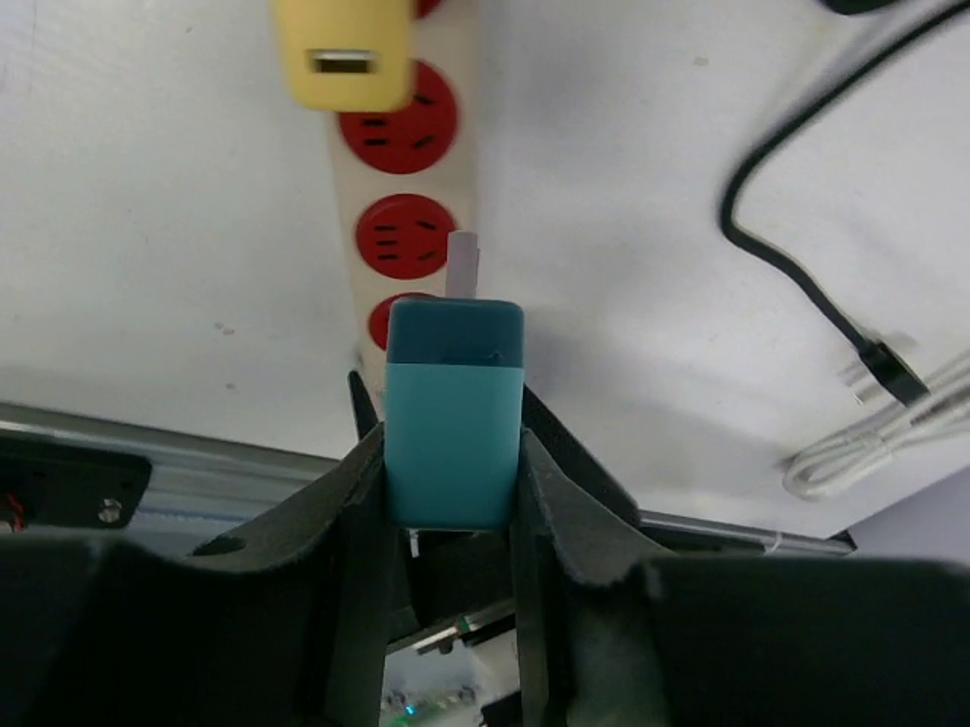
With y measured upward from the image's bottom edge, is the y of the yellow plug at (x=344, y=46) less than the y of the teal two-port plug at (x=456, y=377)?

no

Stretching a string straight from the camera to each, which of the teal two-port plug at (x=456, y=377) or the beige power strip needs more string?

the beige power strip

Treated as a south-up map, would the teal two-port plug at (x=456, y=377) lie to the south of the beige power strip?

no

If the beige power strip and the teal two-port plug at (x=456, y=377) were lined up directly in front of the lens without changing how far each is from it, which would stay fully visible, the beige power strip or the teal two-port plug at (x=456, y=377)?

the teal two-port plug

